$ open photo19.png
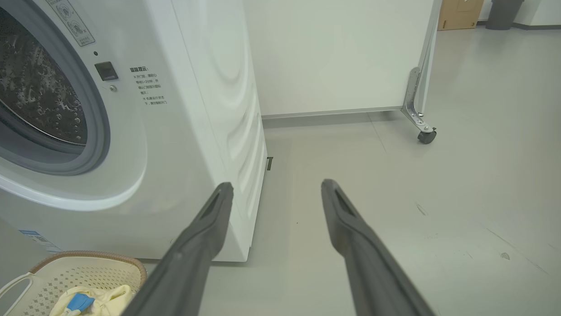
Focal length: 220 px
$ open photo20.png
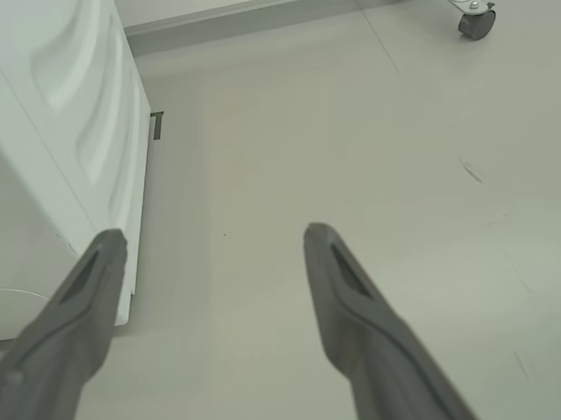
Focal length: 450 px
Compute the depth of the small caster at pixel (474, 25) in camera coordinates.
approx. 81.9 centimeters
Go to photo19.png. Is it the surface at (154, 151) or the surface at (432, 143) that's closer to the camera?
the surface at (154, 151)
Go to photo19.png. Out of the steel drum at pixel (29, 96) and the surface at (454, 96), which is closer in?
the steel drum at pixel (29, 96)
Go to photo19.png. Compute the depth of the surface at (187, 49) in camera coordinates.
approx. 28.1 centimeters
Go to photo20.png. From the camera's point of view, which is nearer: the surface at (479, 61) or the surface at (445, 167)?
the surface at (445, 167)
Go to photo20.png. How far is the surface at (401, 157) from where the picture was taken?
approx. 66.5 centimeters
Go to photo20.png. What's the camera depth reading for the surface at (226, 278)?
approx. 55.4 centimeters
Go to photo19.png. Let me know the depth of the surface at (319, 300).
approx. 45.7 centimeters
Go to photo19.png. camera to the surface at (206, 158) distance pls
approx. 32.9 centimeters
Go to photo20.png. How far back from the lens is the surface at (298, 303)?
approx. 52.6 centimeters
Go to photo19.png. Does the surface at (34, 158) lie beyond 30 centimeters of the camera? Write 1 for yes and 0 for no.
1
